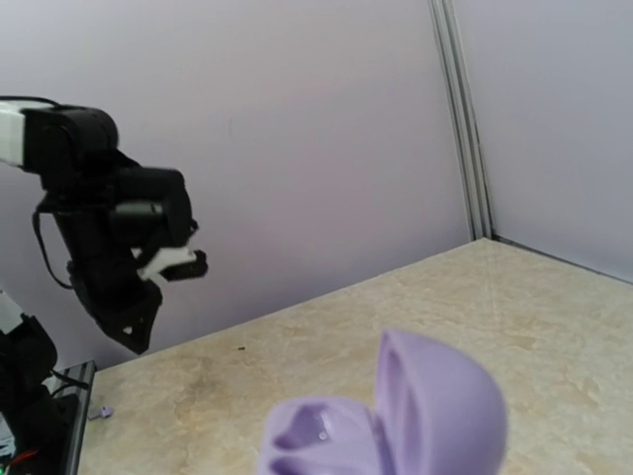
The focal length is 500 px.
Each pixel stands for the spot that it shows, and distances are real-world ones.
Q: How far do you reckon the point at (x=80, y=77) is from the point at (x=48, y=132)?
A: Roughly 34.2 centimetres
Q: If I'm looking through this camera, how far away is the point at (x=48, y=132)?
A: Roughly 39.6 centimetres
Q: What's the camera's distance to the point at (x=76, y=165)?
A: Roughly 40.1 centimetres
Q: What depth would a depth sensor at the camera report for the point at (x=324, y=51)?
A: Roughly 79.6 centimetres
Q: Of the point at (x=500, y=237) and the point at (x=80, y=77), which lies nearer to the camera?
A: The point at (x=80, y=77)
